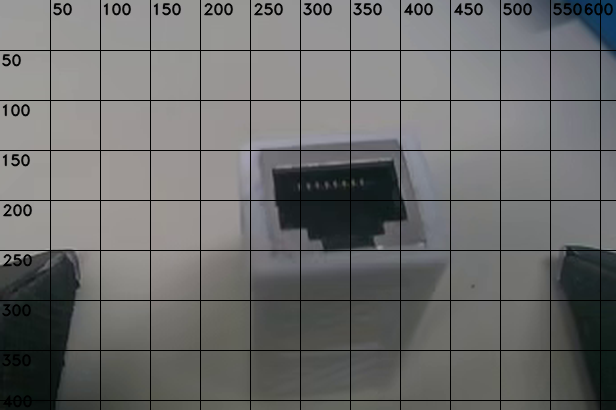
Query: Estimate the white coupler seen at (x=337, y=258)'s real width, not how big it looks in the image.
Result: 2.1 cm.
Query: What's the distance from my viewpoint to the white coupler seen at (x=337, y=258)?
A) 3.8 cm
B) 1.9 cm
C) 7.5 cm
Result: C
